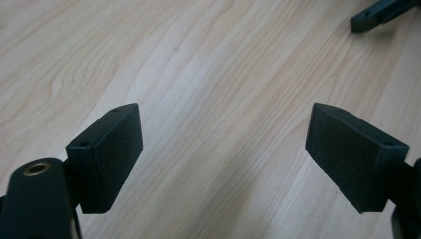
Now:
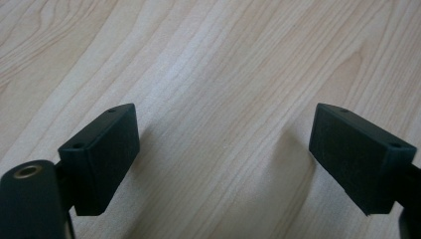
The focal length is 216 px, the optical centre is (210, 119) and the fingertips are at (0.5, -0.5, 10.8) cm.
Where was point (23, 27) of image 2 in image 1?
[36, 97]
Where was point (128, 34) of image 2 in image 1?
[125, 98]
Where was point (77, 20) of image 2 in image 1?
[81, 91]
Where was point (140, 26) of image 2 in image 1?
[135, 91]
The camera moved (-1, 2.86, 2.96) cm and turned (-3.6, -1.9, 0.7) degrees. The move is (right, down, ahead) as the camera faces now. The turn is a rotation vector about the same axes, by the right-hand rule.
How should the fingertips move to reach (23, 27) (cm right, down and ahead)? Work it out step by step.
In image 1: (36, 97)
Lens distortion: small
Without the rotation = (36, 97) rotated by (3.6, 1.9, -0.7) degrees = (46, 86)
Parallax in y = 86 − 27 = 59 px
Pixels from centre = 86 − 119 = -33 px
Depth = (focal length × move down − pixels from centre × move ahead) / parallax = (216 × 2.86 − (-33) × 2.96) / 59 = (617.76 − (-97.68)) / 59 = 715.44 / 59 = 12.1 cm
Right of the camera = (x − centre x) × depth / focal length = (23 − 210) × 12.1 / 216 = -10.5 cm
Down from the camera = (y − centre y) × depth / focal length = (27 − 119) × 12.1 / 216 = -5.2 cm
Offset = (right, down, depth) − fingertips = (-10.5, -5.2, 12.1) − (0.5, -0.5, 10.8) = (-11.0, -4.7, 1.3) cm
Between the fingers? no
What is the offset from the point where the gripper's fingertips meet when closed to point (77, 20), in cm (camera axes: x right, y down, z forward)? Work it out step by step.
In image 1: (81, 91)
Lens distortion: small
Without the rotation = (81, 91) rotated by (3.6, 1.9, -0.7) degrees = (89, 79)
Parallax in y = 79 − 20 = 59 px
Pixels from centre = 79 − 119 = -40 px
Depth = (focal length × move down − pixels from centre × move ahead) / parallax = (216 × 2.86 − (-40) × 2.96) / 59 = (617.76 − (-118.4)) / 59 = 736.16 / 59 = 12.5 cm
Right of the camera = (x − centre x) × depth / focal length = (77 − 210) × 12.5 / 216 = -7.7 cm
Down from the camera = (y − centre y) × depth / focal length = (20 − 119) × 12.5 / 216 = -5.7 cm
Offset = (right, down, depth) − fingertips = (-7.7, -5.7, 12.5) − (0.5, -0.5, 10.8) = (-8.2, -5.2, 1.7) cm
Between the fingers? no
